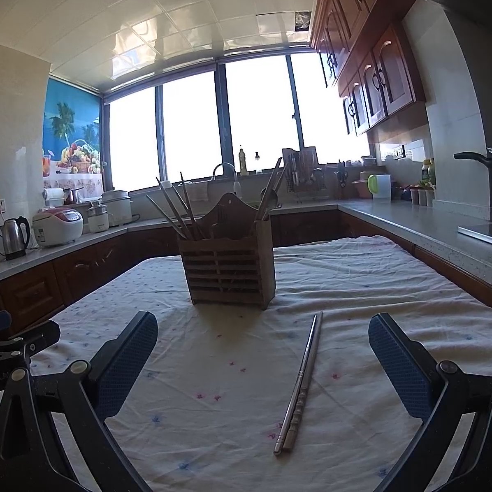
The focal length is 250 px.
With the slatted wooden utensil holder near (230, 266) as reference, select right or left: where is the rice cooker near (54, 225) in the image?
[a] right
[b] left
b
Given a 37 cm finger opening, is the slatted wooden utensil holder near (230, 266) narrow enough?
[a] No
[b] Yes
b
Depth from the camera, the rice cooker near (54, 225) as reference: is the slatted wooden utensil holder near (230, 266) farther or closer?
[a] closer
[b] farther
a
